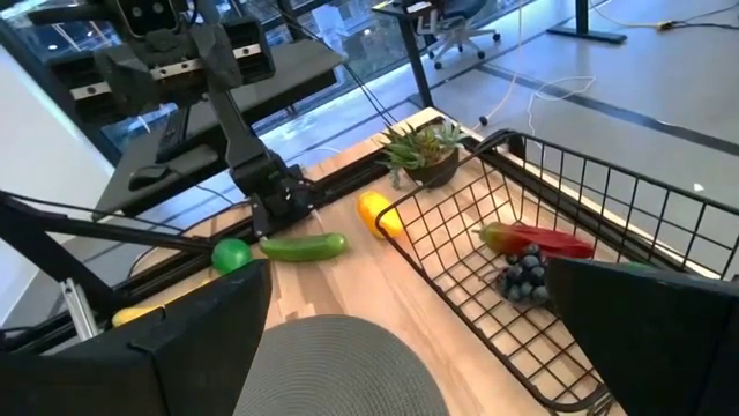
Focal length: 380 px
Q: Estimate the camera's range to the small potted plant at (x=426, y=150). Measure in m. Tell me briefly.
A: The small potted plant at (x=426, y=150) sits about 0.600 m away.
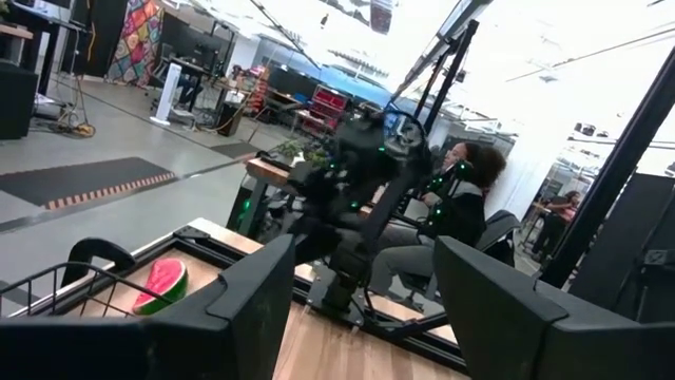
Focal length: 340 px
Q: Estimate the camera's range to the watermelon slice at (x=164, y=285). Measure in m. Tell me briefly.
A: The watermelon slice at (x=164, y=285) sits about 0.564 m away.
